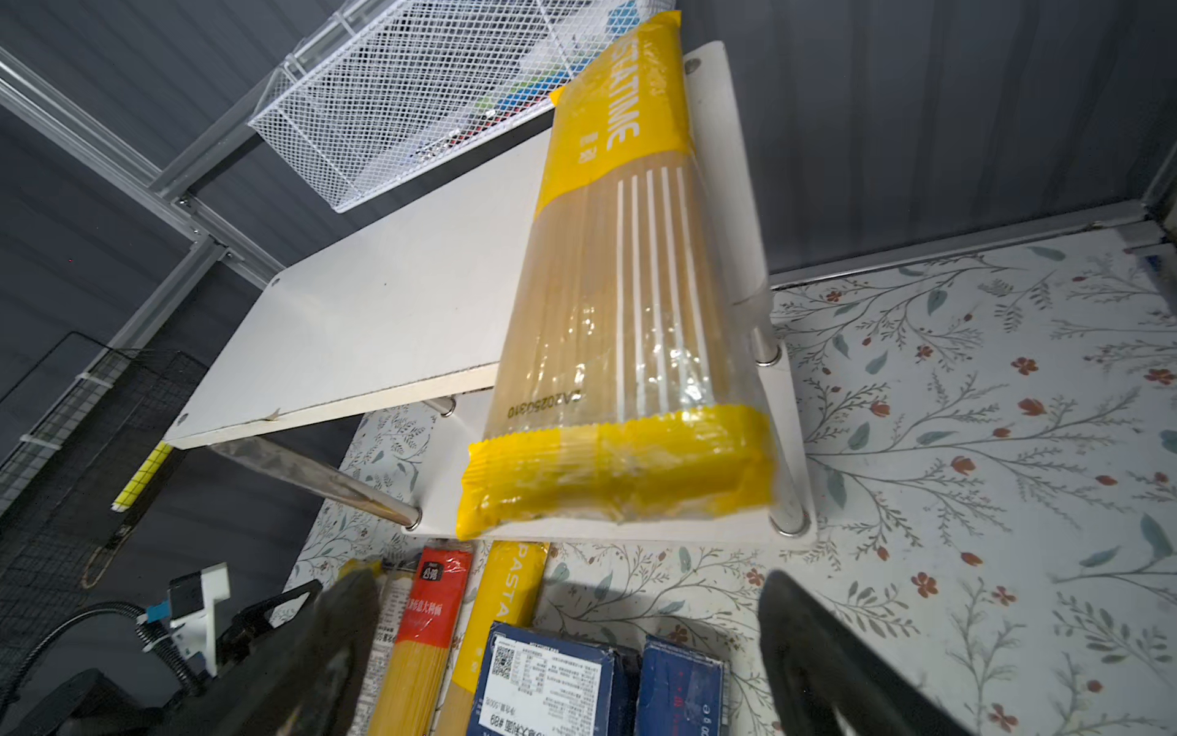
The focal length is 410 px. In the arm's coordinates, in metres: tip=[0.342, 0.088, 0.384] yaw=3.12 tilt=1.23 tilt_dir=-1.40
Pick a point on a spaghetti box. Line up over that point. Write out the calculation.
Spaghetti box: pixel (558, 686)
Spot straight below the gripper: (772, 699)
Gap right in the image ≈ -0.165 m
Gap up in the image ≈ 0.011 m
Image right, in the arm's axes = (cos(yaw), sin(yaw)) = (cos(3.12), sin(3.12)) = (-1.000, 0.022)
Image up, in the arm's axes = (-sin(yaw), cos(yaw)) = (-0.022, -1.000)
Move = gap right * image right + gap up * image up = -0.165 * (-1.000, 0.022) + 0.011 * (-0.022, -1.000) = (0.165, -0.015) m
Goal = tip + move = (0.342, 0.088) + (0.165, -0.015) = (0.507, 0.073) m
Distance to move = sqrt(0.165^2 + (-0.015)^2) = 0.166 m
Already lined up (within 0.02 m)? 0.166 >= 0.02, so no
